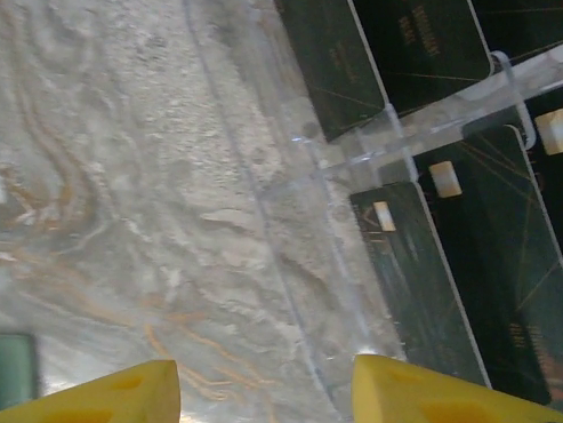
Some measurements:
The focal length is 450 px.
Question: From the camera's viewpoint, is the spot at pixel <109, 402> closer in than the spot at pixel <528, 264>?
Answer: Yes

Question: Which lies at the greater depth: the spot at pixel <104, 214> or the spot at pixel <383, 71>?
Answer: The spot at pixel <104, 214>

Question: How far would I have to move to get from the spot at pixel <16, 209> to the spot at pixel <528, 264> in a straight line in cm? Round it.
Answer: 22 centimeters

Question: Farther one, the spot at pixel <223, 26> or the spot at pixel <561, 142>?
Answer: The spot at pixel <223, 26>

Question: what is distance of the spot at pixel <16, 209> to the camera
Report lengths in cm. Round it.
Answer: 21 centimeters

